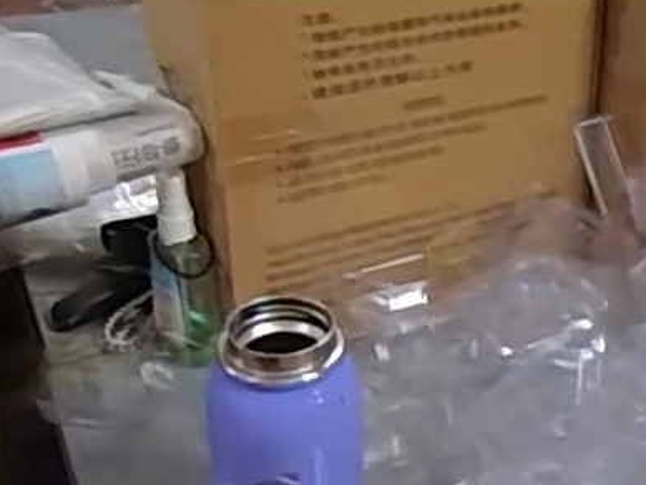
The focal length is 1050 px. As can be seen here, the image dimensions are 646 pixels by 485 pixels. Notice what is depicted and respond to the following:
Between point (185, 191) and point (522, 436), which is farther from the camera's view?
point (185, 191)

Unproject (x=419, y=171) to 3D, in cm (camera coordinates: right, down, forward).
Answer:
(6.6, -4.8, 71.5)

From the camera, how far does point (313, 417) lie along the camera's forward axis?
0.498 metres

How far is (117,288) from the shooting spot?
80.9cm

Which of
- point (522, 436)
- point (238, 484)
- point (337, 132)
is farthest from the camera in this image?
point (337, 132)

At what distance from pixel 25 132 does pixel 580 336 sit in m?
0.351

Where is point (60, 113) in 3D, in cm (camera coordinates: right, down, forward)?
(-15.4, -7.7, 65.0)

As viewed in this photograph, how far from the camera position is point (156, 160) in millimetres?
654

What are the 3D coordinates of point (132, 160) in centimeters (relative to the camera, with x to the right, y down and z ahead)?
(-11.1, -4.9, 64.1)

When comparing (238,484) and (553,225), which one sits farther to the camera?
(553,225)

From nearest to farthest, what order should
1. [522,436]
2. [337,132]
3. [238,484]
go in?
1. [238,484]
2. [522,436]
3. [337,132]

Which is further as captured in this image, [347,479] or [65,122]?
[65,122]

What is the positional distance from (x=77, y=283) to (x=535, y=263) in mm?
357

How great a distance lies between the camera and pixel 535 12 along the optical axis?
2.274ft

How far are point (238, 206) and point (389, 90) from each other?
4.76 inches

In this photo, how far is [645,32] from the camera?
700 mm

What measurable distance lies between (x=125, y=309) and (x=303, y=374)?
1.021 ft

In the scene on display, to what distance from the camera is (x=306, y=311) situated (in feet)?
1.744

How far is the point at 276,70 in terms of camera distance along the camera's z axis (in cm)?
63.5

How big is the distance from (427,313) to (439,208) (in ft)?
0.263

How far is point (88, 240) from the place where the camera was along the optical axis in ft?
2.804

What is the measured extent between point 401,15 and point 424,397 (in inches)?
9.59

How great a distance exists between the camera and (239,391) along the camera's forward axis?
1.633ft
